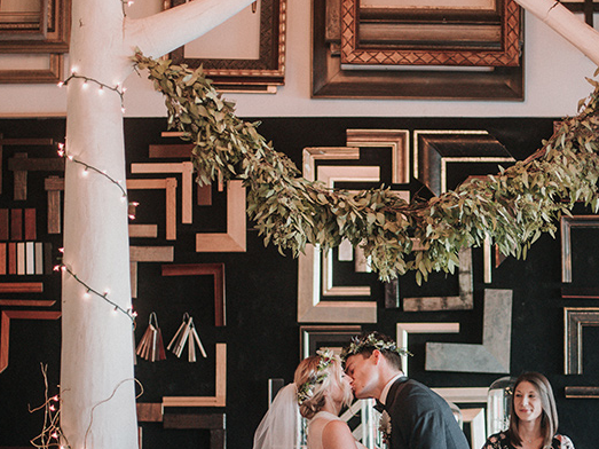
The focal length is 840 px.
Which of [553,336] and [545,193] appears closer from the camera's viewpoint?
[545,193]

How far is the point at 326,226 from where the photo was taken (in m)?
3.75

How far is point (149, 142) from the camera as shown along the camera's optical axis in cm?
467

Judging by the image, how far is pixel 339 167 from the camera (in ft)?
15.0

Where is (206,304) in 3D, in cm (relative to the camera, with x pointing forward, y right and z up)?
(456, -49, -43)

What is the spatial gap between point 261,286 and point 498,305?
1276 mm

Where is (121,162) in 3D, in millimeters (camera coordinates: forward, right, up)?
(3459, -704, 246)

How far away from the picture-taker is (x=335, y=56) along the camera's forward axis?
4650 mm

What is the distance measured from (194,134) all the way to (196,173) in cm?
100

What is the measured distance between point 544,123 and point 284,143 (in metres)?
1.42

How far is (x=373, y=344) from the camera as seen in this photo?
11.4 ft

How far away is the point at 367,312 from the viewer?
4.46m

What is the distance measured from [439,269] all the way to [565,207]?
64 cm

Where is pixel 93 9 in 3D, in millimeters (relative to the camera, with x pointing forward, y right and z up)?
(3441, -800, 836)

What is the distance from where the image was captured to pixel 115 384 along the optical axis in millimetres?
3257

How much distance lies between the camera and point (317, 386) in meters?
3.64

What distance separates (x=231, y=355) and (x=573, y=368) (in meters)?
1.83

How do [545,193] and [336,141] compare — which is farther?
[336,141]

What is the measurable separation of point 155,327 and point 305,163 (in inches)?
46.6

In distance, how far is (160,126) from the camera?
4670 mm
